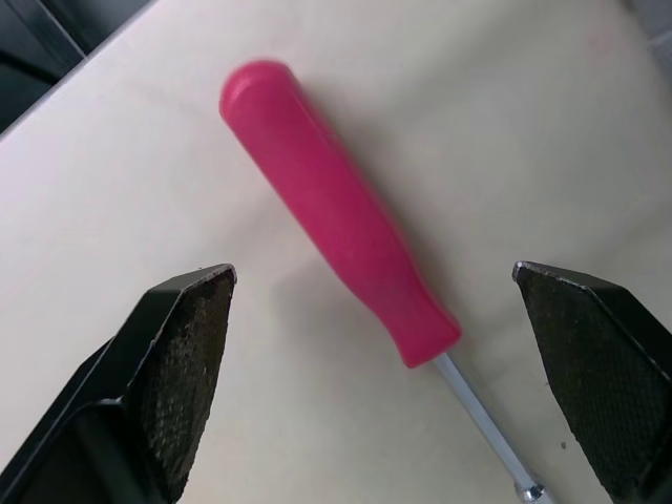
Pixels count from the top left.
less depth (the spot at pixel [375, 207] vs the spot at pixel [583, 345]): The spot at pixel [583, 345]
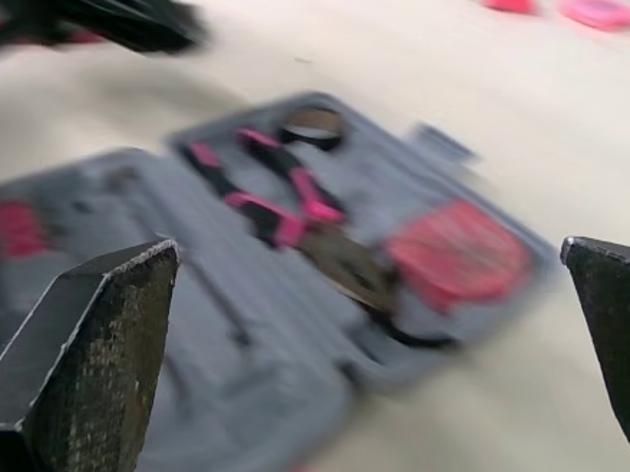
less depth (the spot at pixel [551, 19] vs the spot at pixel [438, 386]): The spot at pixel [438, 386]
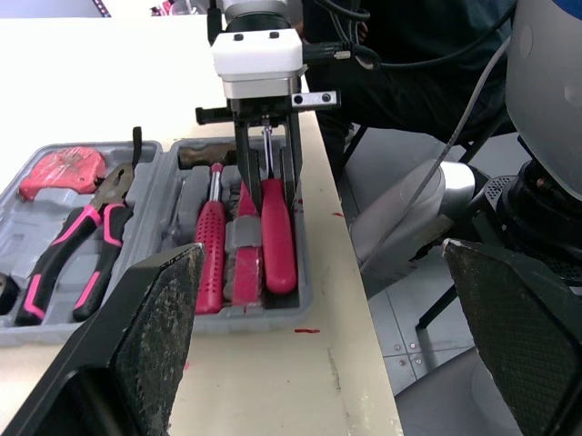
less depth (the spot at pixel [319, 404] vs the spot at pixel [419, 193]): The spot at pixel [319, 404]
